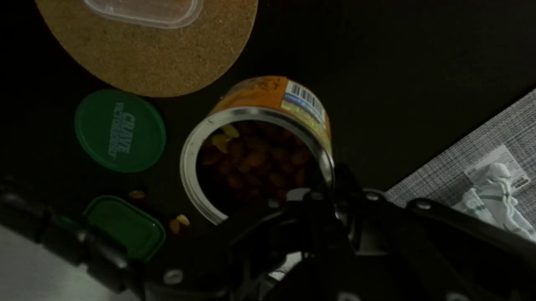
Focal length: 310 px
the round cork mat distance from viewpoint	27.1 centimeters
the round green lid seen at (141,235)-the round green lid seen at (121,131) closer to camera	the round green lid seen at (121,131)
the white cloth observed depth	27.5 centimeters
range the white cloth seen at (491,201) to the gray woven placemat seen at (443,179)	4.6 centimeters
